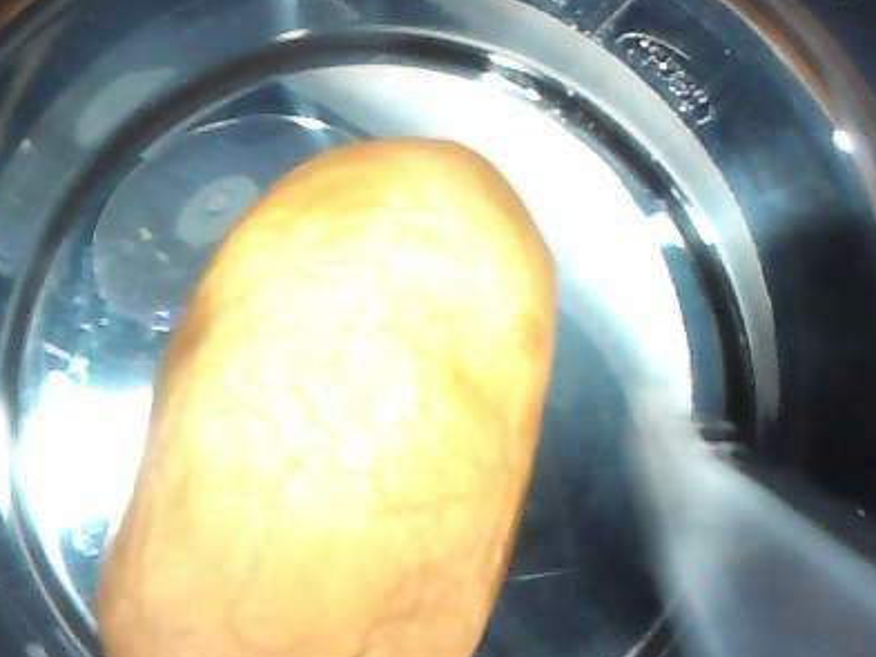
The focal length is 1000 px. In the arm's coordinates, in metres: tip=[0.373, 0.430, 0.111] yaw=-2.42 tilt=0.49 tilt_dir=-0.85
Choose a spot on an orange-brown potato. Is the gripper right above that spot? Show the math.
Orange-brown potato: at (339, 464)
Going straight down, the gripper lands at: (311, 433)
Gap right in the picture ≈ 0.004 m
Gap up in the picture ≈ -0.002 m
Picture right, in the arm's axes = (cos(yaw), sin(yaw)) = (cos(-2.42), sin(-2.42)) = (-0.751, -0.661)
Picture up, in the arm's axes = (-sin(yaw), cos(yaw)) = (0.661, -0.751)
Move = gap right × picture right + gap up × picture up = 0.004 × (-0.751, -0.661) + (-0.002) × (0.661, -0.751) = (-0.004, -0.001) m
Target = tip + move = (0.373, 0.430) + (-0.004, -0.001) = (0.369, 0.429) m
Length of the move = √((-0.004)² + (-0.001)²) = 0.004 m
Lined up (within 0.02 m)? 0.004 < 0.02, so yes
